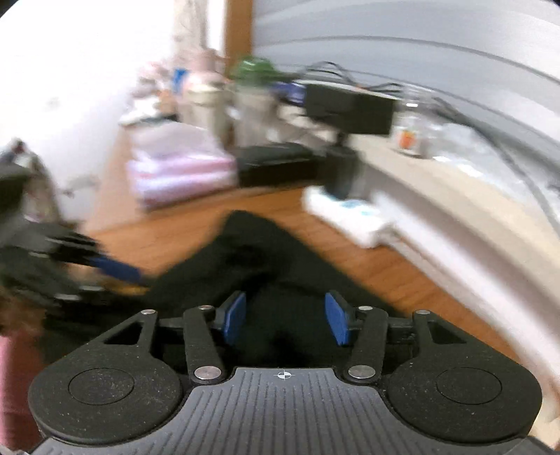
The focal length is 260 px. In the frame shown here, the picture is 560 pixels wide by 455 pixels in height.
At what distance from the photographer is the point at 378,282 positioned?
0.896 ft

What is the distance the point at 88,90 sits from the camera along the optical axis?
1.084 m

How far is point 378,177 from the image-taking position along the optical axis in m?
0.361

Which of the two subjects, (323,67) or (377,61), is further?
(323,67)

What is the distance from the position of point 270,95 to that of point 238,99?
67 mm

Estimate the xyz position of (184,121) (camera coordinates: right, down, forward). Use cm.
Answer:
(-28.6, -31.2, 64.6)

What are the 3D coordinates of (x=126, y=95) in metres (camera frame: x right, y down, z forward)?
(-0.987, -0.849, 1.224)

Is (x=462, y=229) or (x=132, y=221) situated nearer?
(x=462, y=229)

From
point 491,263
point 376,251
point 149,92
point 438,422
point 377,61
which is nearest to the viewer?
point 438,422

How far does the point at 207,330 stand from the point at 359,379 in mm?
51

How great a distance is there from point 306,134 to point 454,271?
0.329m

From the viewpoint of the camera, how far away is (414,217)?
320 millimetres

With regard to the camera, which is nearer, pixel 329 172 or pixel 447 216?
pixel 447 216

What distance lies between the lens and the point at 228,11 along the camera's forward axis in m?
0.681

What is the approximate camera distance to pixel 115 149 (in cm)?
59.3

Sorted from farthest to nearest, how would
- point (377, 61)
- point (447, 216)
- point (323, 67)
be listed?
1. point (323, 67)
2. point (377, 61)
3. point (447, 216)

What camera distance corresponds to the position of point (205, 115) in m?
0.545

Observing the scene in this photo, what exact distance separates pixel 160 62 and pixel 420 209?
1.634 m

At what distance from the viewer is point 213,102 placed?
1.738ft

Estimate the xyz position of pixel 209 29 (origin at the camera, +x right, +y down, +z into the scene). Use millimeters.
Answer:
(-381, -1007, 957)

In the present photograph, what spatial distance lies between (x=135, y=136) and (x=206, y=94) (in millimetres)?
256

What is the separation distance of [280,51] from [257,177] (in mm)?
497

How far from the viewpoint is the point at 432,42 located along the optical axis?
0.265 m
